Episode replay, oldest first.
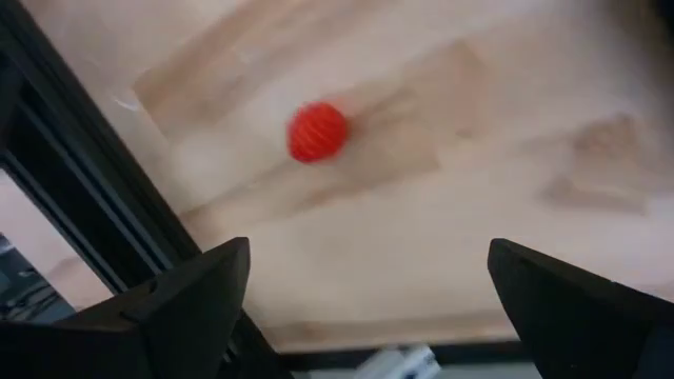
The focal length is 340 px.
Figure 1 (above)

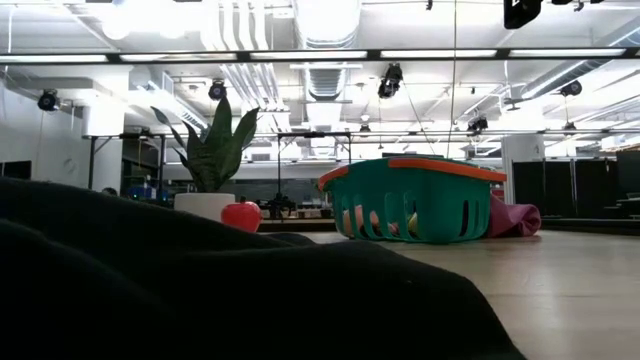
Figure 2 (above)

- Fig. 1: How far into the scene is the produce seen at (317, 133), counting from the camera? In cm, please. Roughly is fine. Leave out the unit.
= 15
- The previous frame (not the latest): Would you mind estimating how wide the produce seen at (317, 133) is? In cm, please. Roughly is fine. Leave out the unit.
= 3
